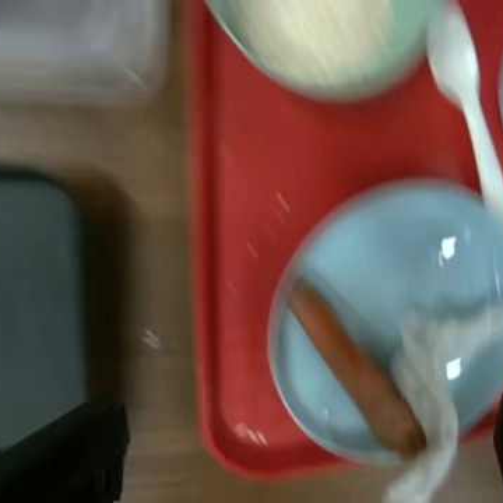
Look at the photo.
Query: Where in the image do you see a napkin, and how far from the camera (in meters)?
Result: x=433, y=407, 0.283 m
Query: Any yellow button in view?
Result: No
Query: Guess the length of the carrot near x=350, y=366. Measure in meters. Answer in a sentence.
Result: I'd guess 0.130 m.
